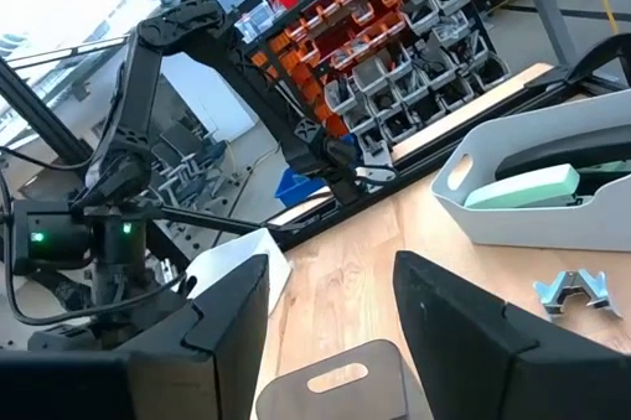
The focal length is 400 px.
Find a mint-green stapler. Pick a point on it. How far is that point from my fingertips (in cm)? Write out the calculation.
Where the fingertips would meet: at (330, 268), depth: about 10.9 cm
Mint-green stapler: at (523, 187), depth: about 40.1 cm
Ahead = object depth - fingertip depth = 40.1 - 10.9 = 29.2 cm
Right of the fingertips: about 22.2 cm
Down from the fingertips: about -3.1 cm
Total distance = sqrt(ahead^2 + right^2 + down^2) = sqrt(29.2^2 + 22.2^2 + (-3.1)^2) = 36.8 cm
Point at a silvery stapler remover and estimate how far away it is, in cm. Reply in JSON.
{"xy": [569, 291], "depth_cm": 32.7}
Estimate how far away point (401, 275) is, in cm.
10.0
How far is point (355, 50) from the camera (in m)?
2.20
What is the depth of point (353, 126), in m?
2.35
